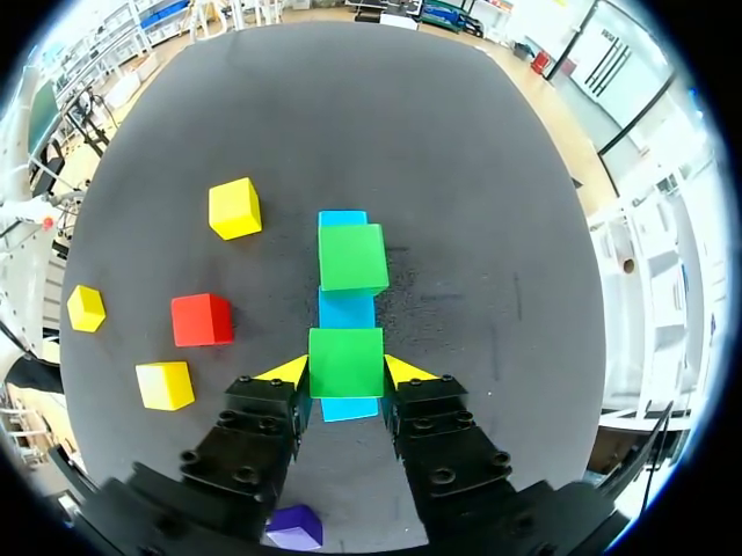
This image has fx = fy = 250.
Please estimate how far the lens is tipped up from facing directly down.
15 degrees
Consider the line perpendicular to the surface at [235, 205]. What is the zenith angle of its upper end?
4 degrees
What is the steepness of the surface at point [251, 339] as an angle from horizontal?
0 degrees
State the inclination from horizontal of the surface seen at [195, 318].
3 degrees
